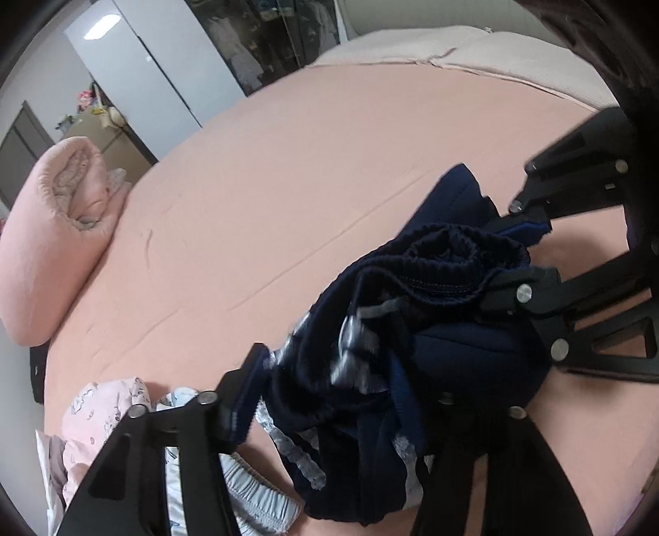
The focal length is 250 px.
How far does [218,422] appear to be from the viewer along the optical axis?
0.223 feet

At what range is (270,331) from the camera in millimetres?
202

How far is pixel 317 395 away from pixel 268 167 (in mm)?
356

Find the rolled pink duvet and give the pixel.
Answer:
(54, 230)

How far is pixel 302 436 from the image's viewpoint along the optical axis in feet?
0.382

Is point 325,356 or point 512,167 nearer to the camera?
point 325,356

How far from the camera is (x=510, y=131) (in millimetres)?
230

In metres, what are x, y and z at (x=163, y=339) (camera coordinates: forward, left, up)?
(0.246, 0.188, -0.065)

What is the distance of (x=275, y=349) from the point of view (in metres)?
0.191

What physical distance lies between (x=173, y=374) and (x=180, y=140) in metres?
1.837

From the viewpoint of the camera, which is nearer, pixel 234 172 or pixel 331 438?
pixel 331 438

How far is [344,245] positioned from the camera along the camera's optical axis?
0.728 ft

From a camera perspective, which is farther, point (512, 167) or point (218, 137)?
point (218, 137)

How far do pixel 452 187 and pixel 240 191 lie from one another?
32.0 centimetres

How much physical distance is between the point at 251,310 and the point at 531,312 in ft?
0.682

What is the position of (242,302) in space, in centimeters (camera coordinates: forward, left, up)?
(23.0, 7.9, -1.8)

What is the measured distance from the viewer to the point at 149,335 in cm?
26.1

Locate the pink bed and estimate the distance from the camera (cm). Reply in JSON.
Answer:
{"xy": [288, 173], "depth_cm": 32.6}

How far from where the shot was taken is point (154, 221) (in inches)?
17.72
